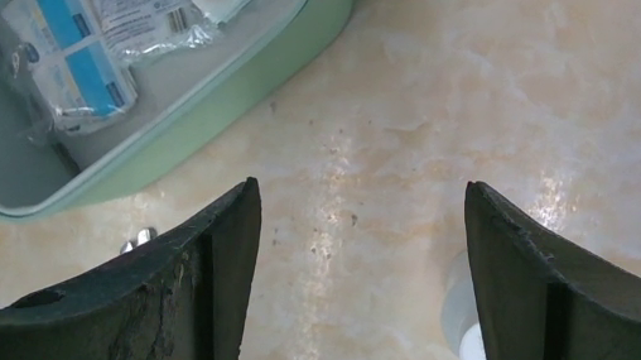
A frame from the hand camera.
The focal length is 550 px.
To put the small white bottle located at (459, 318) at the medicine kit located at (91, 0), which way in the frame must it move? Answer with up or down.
Up
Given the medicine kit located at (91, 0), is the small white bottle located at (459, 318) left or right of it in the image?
Right
